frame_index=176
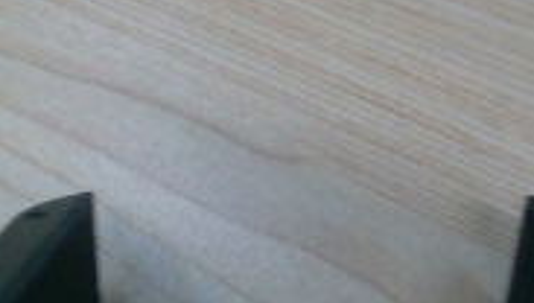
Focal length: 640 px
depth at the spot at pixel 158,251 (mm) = 109
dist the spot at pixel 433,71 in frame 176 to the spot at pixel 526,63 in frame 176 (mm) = 20
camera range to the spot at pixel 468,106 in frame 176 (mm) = 129
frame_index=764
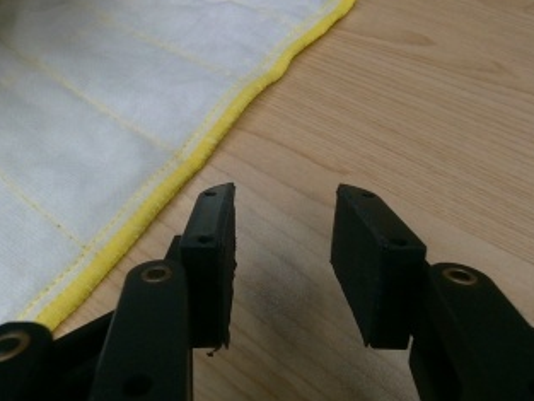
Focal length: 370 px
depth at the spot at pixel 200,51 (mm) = 168
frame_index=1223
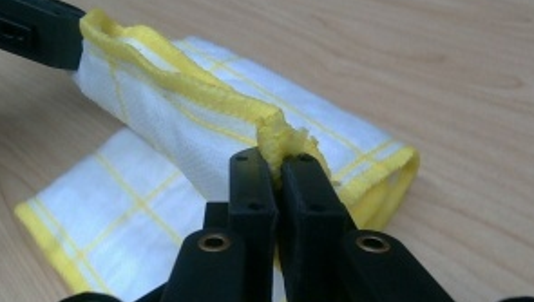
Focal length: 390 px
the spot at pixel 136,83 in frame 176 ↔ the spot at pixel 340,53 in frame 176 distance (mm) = 43
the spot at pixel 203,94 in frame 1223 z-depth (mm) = 115
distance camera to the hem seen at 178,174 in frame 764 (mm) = 136
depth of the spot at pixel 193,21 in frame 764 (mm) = 176
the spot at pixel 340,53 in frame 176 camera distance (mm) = 136
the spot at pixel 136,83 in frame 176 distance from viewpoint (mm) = 130
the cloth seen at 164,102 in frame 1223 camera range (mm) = 125
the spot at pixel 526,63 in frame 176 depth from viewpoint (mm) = 135
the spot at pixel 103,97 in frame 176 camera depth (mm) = 128
